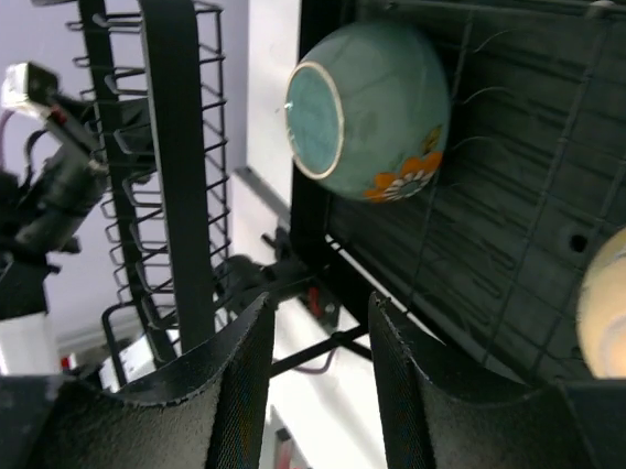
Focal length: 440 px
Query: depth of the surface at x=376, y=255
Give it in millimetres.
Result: 492 mm.
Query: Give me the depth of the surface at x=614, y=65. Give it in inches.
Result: 9.4 in.
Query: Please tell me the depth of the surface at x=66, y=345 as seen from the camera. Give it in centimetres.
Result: About 86.7 cm.
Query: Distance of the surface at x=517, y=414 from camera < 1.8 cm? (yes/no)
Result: no
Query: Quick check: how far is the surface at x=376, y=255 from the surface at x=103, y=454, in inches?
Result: It's about 18.1 in.
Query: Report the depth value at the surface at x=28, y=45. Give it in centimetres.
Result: Maybe 59.9 cm.
